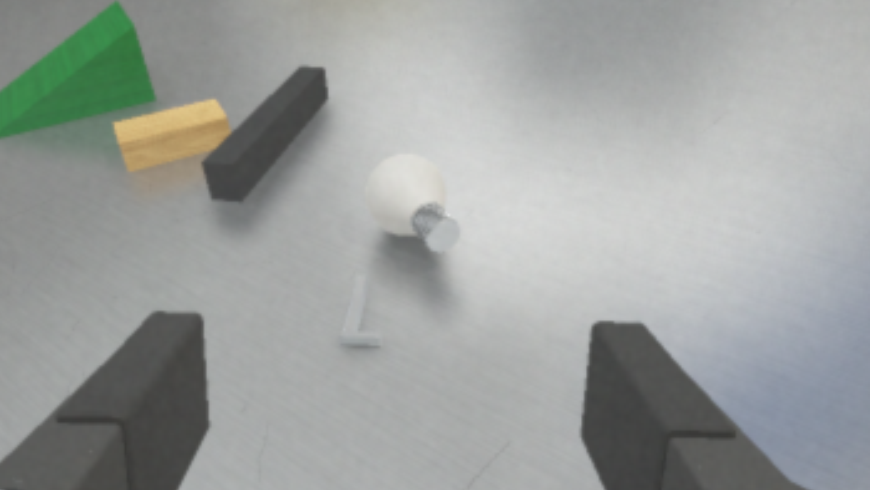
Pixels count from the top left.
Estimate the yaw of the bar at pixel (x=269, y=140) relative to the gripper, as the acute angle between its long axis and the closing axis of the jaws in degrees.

76

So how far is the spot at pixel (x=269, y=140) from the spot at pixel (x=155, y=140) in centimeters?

7.2

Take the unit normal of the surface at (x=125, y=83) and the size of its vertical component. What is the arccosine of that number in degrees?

90

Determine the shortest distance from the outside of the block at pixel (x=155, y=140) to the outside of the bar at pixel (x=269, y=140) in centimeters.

1.9

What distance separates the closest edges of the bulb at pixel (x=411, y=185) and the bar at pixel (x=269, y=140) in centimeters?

7.7

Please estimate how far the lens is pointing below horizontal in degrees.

37

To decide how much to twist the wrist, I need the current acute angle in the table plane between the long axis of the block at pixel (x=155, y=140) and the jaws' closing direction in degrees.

28

